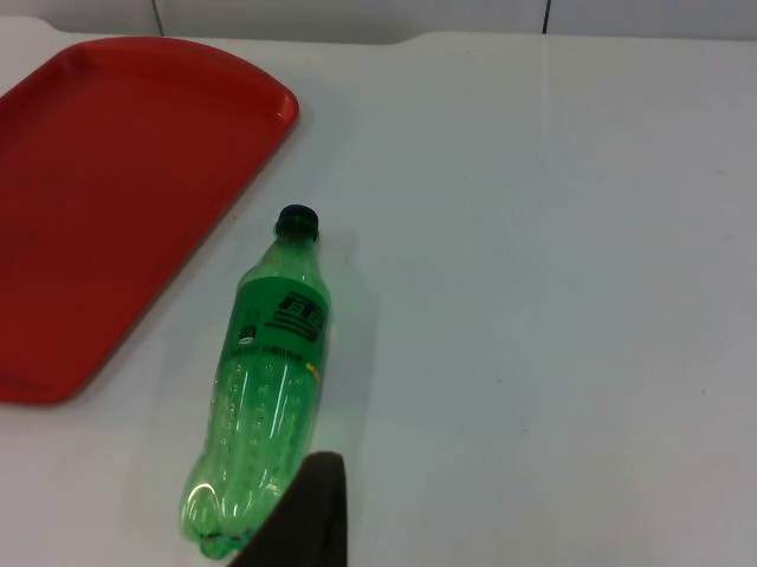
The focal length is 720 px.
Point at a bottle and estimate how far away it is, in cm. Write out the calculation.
Location: (266, 386)
Endpoints: (216, 371), (317, 397)
Size in pixels = sqrt((317 - 216)^2 + (397 - 371)^2) = 104 px
True size: about 6.0 cm
Depth = focal length * true size / size in pixels = 720 * 6.0 / 104 = 41.5 cm
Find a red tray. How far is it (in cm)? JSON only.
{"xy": [135, 136], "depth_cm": 62.8}
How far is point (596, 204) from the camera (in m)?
0.56
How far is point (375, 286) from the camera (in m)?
0.52
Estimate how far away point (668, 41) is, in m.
0.71
